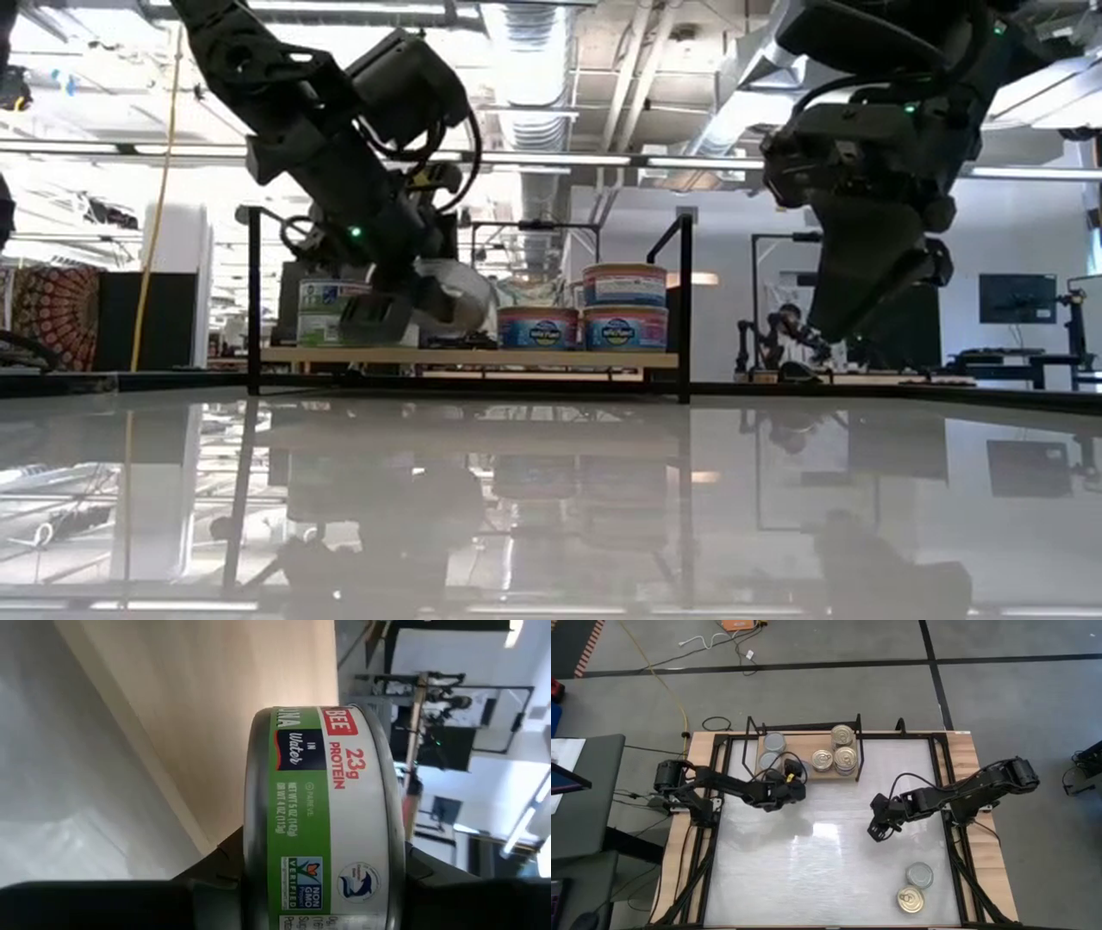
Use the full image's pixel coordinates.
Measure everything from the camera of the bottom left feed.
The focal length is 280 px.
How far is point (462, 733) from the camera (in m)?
3.283
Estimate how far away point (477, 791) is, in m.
3.447
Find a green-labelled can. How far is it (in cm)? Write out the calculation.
Location: (323, 810)
Edge pixels: (244, 817), (400, 817)
Size in pixels = 400 − 244 = 156 px
True size ≈ 3.5 cm
Depth = focal length × true size ÷ size in pixels = 280 × 3.5 ÷ 156 = 6.3 cm
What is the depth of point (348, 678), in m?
3.007
